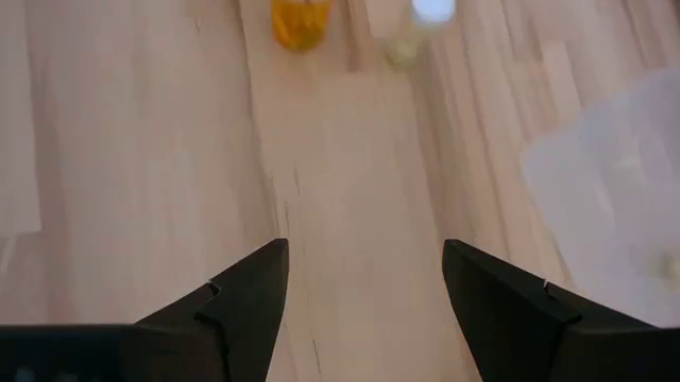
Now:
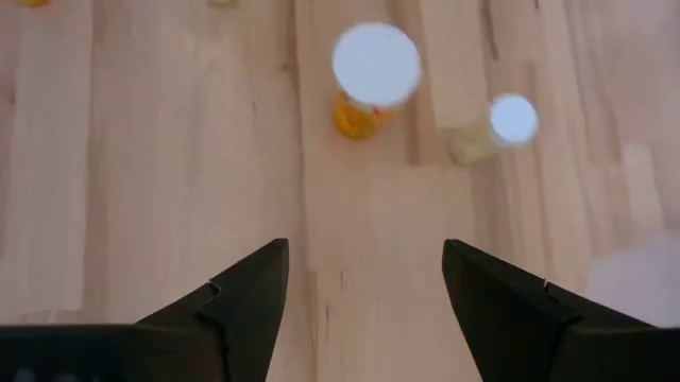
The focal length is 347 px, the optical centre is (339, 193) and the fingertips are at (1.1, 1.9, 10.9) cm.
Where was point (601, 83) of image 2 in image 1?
out of view
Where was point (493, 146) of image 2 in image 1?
[420, 31]
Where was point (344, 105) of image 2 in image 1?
[280, 4]
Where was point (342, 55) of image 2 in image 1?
out of view
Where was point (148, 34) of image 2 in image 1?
out of view
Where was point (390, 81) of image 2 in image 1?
out of view
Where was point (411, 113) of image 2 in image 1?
[345, 7]
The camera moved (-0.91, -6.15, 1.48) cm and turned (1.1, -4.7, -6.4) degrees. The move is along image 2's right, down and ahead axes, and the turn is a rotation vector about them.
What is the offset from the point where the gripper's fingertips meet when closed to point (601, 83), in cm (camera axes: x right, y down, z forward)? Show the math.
Match in image 1: out of view, so can't triangulate
Estimated depth ≈ 25.7 cm
Right of the camera ≈ 19.8 cm
Down from the camera ≈ -8.3 cm
From the fingertips = (right, down, depth) - fingertips = (19.8, -8.3, 25.7) - (1.1, 1.9, 10.9) = (18.7, -10.2, 14.8) cm
Would closing now pinch that exact spot? no
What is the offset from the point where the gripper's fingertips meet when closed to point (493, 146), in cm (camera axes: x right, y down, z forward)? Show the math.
Match in image 1: (420, 31)
Lens distortion: small
With the camera's turn undone = (420, 31) rotated by (-1.1, 4.7, 6.4) degrees = (467, 47)
Parallax in y = 47 - 146 = -99 px
Pixels from centre = 47 - 193 = -146 px
Depth = (focal length × move down - pixels from centre × move ahead) / parallax = (347 × (-6.15) - (-146) × 1.48) / (-99) = (-2134.05 - (-216.08)) / (-99) = -1917.97 / (-99) = 19.4 cm
Right of the camera = (x - centre x) × depth / focal length = (493 - 339) × 19.4 / 347 = 8.6 cm
Down from the camera = (y - centre y) × depth / focal length = (146 - 193) × 19.4 / 347 = -2.6 cm
From the fingertips = (right, down, depth) - fingertips = (8.6, -2.6, 19.4) - (1.1, 1.9, 10.9) = (7.5, -4.5, 8.5) cm
Would closing now pinch that exact spot? no
